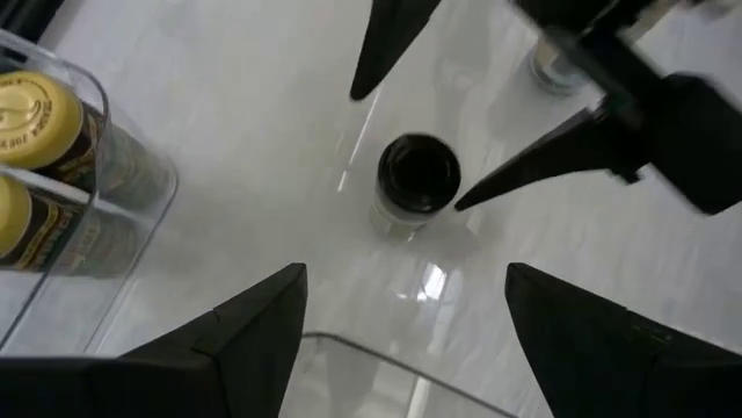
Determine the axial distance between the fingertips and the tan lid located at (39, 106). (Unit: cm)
approx. 9 cm
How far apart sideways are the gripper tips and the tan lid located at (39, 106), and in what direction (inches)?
7 in left
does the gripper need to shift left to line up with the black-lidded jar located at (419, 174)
no
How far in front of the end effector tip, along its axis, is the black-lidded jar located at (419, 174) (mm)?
approx. 96 mm
